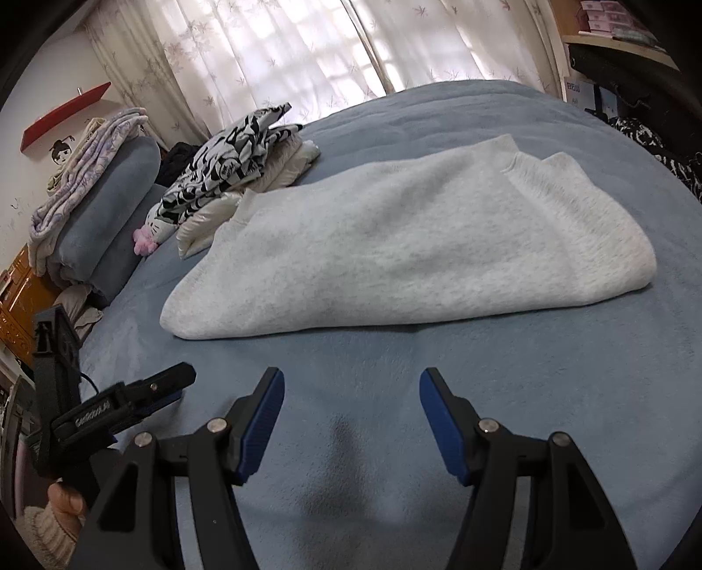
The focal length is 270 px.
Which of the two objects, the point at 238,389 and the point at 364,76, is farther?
the point at 364,76

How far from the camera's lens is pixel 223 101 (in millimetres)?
1037

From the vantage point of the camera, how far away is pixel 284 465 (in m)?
0.159

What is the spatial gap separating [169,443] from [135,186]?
1.094m

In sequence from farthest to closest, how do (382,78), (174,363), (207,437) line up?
(382,78) → (174,363) → (207,437)

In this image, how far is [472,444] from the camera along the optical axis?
69mm

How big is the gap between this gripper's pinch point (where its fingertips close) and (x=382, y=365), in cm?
6.3

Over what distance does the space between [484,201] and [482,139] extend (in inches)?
11.93

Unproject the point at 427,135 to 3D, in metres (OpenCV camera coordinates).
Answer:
(0.157, -0.345, 0.463)

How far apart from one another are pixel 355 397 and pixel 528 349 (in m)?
0.124

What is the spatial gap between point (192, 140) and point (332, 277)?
1684 mm

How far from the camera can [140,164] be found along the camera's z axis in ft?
2.243

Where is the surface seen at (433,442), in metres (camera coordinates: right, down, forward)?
(0.049, 0.084, 0.140)

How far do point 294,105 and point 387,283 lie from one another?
4.487 ft

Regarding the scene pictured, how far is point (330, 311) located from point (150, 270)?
0.717 m

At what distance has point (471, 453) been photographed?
0.066m

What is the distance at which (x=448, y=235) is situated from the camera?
19.8 cm

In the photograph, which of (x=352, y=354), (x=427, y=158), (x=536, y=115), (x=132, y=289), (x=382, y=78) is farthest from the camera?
(x=382, y=78)

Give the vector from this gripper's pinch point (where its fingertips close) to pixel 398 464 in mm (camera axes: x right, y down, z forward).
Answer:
(27, 61, 9)

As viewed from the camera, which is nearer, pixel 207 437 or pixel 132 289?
pixel 207 437

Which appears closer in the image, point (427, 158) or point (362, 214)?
point (362, 214)

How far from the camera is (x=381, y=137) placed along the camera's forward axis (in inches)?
21.25

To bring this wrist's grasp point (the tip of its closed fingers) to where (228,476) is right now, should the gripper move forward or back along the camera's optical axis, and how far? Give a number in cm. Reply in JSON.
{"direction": "back", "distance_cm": 6.8}

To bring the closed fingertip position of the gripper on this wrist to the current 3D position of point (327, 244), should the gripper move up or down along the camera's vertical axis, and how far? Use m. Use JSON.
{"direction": "up", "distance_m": 0.081}

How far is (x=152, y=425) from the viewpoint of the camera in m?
0.226

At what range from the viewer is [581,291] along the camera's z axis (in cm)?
14.8

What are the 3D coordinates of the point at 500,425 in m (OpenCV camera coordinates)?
(0.049, 0.041, 0.072)
